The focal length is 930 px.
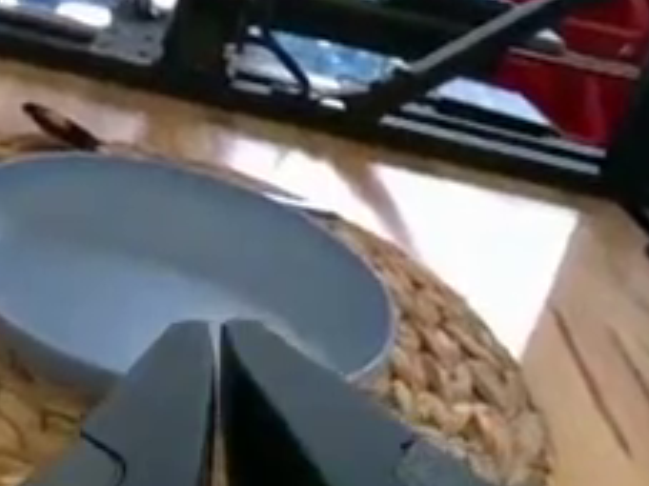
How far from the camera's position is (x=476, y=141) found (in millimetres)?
765

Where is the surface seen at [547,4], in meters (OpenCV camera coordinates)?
(0.159, -0.177, 0.722)

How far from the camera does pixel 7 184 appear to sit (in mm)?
402

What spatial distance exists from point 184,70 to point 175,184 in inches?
10.57

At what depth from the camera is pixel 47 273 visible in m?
0.387

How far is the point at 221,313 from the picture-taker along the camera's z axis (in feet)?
1.347

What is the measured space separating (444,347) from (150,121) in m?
0.294

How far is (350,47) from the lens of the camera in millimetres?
1030

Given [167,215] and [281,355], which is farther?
[167,215]

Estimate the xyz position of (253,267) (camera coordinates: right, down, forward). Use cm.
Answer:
(-3.5, 1.1, 44.2)

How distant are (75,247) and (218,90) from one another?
33.0 cm

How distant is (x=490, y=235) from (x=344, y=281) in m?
0.225

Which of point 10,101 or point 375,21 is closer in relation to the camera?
point 10,101

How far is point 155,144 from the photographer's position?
23.97 inches

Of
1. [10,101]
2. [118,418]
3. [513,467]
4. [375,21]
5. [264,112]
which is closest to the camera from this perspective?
[118,418]

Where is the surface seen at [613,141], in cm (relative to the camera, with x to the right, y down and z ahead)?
(21.6, -8.0, 77.1)

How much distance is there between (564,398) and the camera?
0.465 meters

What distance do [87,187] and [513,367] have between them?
0.219 metres

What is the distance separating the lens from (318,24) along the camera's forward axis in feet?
3.317

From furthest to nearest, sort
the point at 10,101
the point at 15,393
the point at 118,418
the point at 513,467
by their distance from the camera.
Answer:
the point at 10,101 > the point at 513,467 > the point at 15,393 > the point at 118,418

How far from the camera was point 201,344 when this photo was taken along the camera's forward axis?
0.096 m

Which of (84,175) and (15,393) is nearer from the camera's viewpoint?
(15,393)

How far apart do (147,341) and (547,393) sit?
0.653ft
